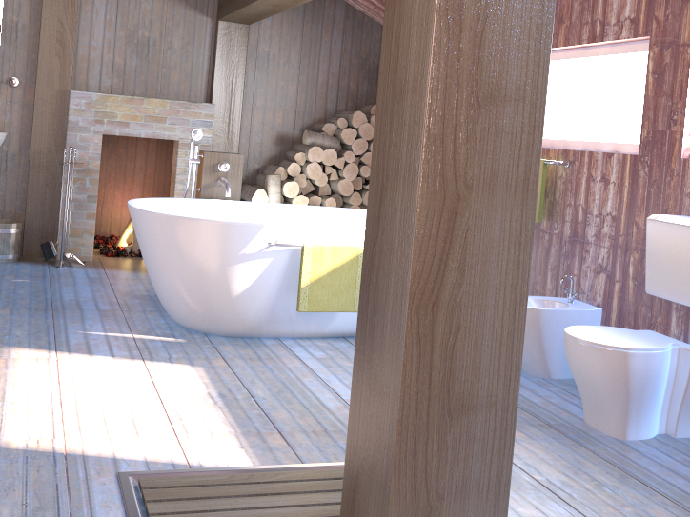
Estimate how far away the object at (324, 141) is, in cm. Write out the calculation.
Edges: (302, 135), (341, 147)
True size ≈ 32.9 cm
Apparent size = √((341 - 302)² + (147 - 135)²) = 41 px
Focal length ≈ 850 px
Depth = focal length · true size / apparent size = 850 · 32.9 / 41 = 682.1 cm
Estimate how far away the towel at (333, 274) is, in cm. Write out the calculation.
Edges: (330, 245), (330, 312)
True size ≈ 35.0 cm
Apparent size = 312 - 245 = 67 px
Depth = focal length · true size / apparent size = 850 · 35.0 / 67 = 444.0 cm
